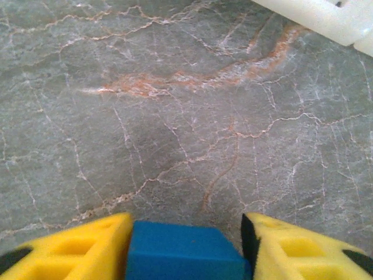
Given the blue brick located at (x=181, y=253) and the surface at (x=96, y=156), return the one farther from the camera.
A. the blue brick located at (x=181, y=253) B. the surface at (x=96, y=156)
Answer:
B
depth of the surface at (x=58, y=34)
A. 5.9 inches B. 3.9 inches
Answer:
B
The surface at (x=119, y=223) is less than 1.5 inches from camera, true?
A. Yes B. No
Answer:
B
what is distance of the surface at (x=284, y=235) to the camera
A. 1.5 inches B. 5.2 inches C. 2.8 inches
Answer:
C
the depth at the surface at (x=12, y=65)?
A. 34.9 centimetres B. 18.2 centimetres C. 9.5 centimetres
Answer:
C
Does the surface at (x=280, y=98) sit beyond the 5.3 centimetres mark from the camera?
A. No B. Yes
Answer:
B
